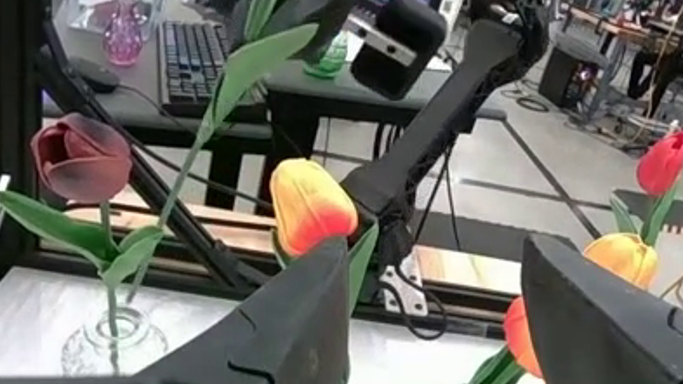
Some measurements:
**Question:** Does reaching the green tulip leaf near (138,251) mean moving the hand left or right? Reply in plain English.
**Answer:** It's left for the green tulip leaf near (138,251).

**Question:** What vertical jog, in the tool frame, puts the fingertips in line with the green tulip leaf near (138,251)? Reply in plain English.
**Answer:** You'd move 0.089 m down.

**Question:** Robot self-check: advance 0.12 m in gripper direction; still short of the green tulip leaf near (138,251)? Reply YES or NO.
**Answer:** YES.

